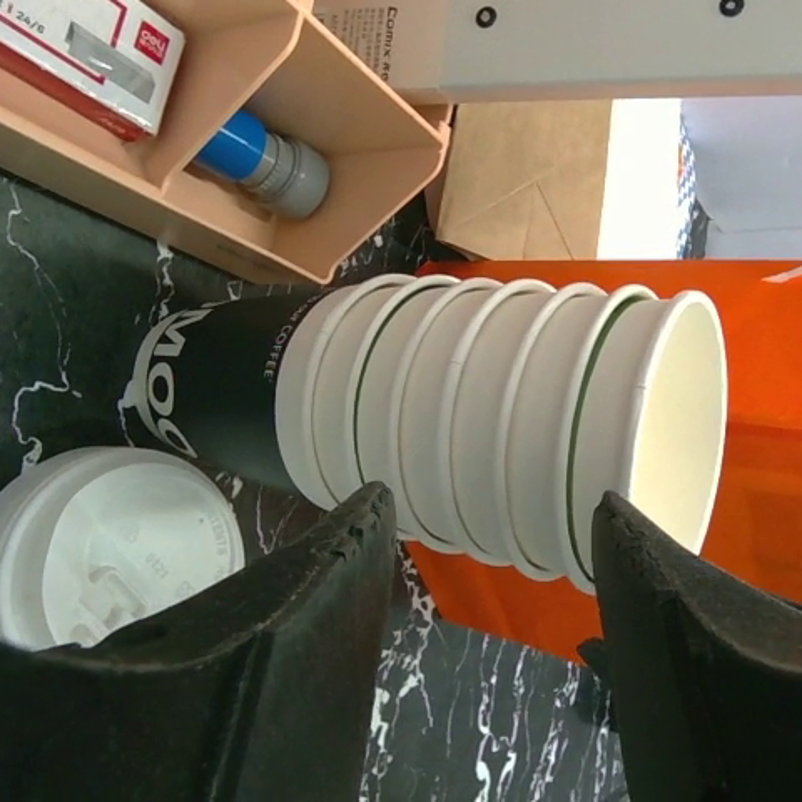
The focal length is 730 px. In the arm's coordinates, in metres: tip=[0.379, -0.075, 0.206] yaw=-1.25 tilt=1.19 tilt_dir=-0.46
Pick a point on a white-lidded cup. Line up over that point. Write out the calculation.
White-lidded cup: at (443, 355)
Where the gripper would land: (7, 417)
Gap right in the image ≈ 0.032 m
Gap up in the image ≈ 0.025 m
Image right, in the arm's axes = (cos(yaw), sin(yaw)) = (cos(-1.25), sin(-1.25)) = (0.315, -0.949)
Image up, in the arm's axes = (-sin(yaw), cos(yaw)) = (0.949, 0.315)
Move = gap right * image right + gap up * image up = 0.032 * (0.315, -0.949) + 0.025 * (0.949, 0.315) = (0.034, -0.022) m
Goal = tip + move = (0.379, -0.075) + (0.034, -0.022) = (0.413, -0.097) m
Distance to move = sqrt(0.034^2 + (-0.022)^2) = 0.040 m
Lined up before moving (within 0.02 m)? 0.040 >= 0.02, so no
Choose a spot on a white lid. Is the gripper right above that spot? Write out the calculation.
White lid: at (104, 538)
Where the gripper would land: (7, 417)
Gap right in the image ≈ 0.007 m
Gap up in the image ≈ -0.038 m
Image right, in the arm's axes = (cos(yaw), sin(yaw)) = (cos(-1.25), sin(-1.25)) = (0.315, -0.949)
Image up, in the arm's axes = (-sin(yaw), cos(yaw)) = (0.949, 0.315)
Move = gap right * image right + gap up * image up = 0.007 * (0.315, -0.949) + (-0.038) * (0.949, 0.315) = (-0.034, -0.019) m
Goal = tip + move = (0.379, -0.075) + (-0.034, -0.019) = (0.345, -0.094) m
Distance to move = sqrt((-0.034)^2 + (-0.019)^2) = 0.039 m
Lined up (within 0.02 m)? 0.039 >= 0.02, so no
